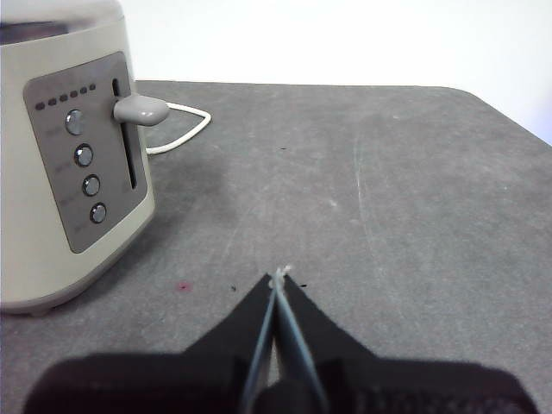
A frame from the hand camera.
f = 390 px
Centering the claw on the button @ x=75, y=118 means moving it 11.7 cm to the left and 3.9 cm up.
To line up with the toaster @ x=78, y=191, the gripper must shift left.
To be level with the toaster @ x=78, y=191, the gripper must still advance 10.6 cm.
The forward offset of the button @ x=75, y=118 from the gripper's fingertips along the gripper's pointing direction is 10.9 cm.
